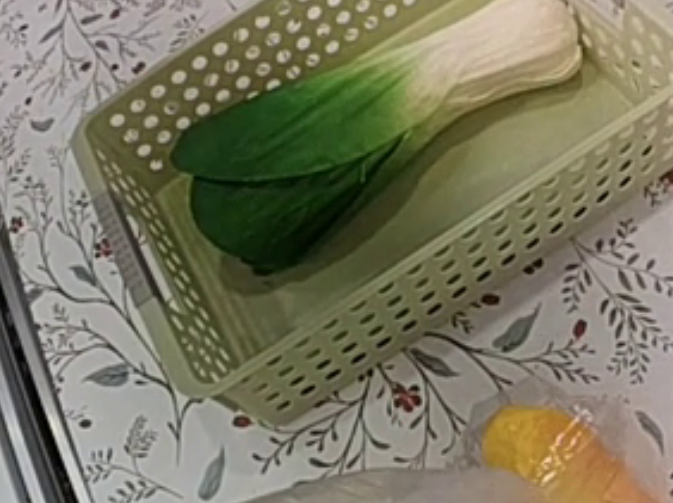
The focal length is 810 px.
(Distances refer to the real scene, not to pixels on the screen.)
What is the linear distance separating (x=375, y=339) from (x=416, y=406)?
4.3 cm

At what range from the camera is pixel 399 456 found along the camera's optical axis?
390 millimetres

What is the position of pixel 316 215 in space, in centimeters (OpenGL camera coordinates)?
(-1.1, 1.9, -43.0)

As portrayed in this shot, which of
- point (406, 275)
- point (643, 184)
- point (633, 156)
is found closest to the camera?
point (406, 275)

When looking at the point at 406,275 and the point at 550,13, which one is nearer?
the point at 406,275

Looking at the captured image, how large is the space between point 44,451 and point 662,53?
41.3 centimetres

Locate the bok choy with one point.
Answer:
(344, 125)

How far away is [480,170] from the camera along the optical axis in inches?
17.81

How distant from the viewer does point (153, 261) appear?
1.490 ft

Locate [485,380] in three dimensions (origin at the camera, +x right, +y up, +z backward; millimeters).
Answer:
(74, -63, -396)

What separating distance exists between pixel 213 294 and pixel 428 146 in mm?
150

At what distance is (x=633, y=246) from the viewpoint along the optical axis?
40.4cm

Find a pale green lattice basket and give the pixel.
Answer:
[464,268]

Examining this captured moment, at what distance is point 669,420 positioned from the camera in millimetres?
357

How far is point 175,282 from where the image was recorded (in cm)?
42.4

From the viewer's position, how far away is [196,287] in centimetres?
45.9

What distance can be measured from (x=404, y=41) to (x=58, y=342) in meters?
0.295

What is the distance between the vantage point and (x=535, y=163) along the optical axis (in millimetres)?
444

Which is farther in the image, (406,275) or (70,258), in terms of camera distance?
(70,258)
